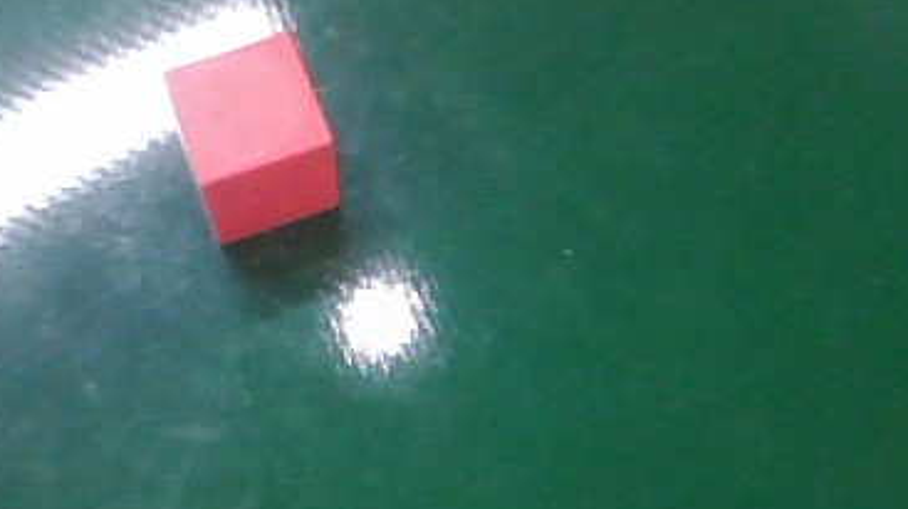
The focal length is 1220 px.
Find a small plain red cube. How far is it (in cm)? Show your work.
Pixel: (251, 134)
Edge pixels: (228, 52), (289, 227)
Apparent size = √((289 - 228)² + (227 - 52)²) = 185 px
Actual size ≈ 4.7 cm
Depth = focal length · actual size / apparent size = 1220 · 4.7 / 185 = 31.0 cm
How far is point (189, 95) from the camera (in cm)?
30.1
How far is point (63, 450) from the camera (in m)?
0.310
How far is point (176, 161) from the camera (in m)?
0.333
